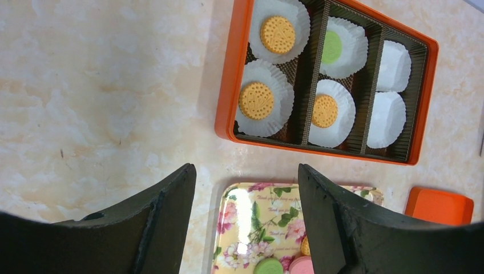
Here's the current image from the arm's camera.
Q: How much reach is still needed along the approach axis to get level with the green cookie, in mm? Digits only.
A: 254
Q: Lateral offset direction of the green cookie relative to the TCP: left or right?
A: right
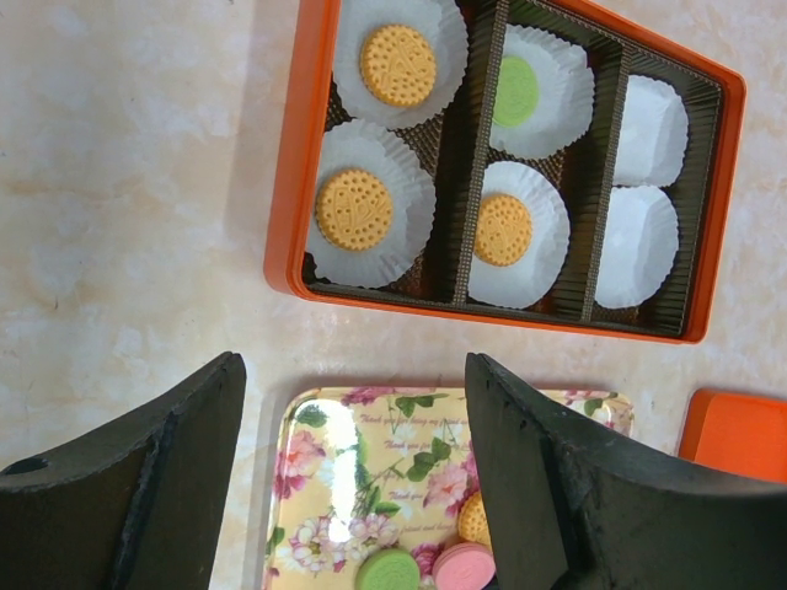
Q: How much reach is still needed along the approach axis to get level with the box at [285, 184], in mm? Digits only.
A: 152
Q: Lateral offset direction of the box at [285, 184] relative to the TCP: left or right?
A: left
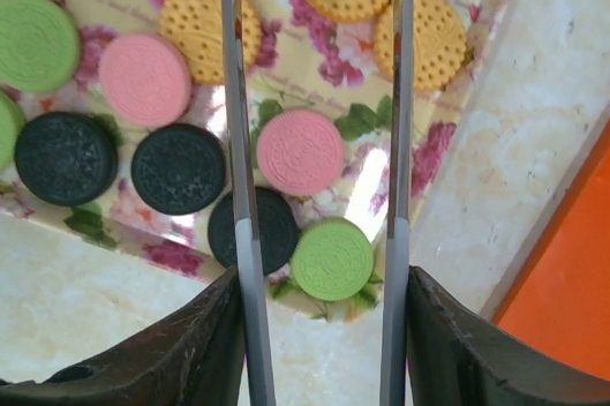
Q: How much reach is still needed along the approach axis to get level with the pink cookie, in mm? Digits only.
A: 106
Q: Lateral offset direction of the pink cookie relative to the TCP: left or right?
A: left
